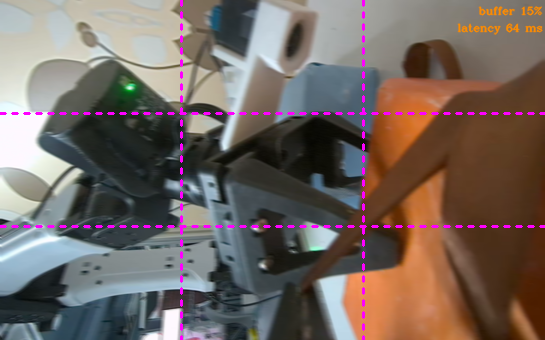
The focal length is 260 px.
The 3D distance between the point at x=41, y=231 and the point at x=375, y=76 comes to 0.357 metres.
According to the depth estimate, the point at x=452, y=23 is 0.158 metres from the camera.
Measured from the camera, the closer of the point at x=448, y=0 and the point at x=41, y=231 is the point at x=448, y=0.
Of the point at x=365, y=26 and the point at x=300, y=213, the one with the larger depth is the point at x=365, y=26.
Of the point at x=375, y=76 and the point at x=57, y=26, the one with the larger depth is the point at x=57, y=26.
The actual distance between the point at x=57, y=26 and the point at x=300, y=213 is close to 0.653 metres.
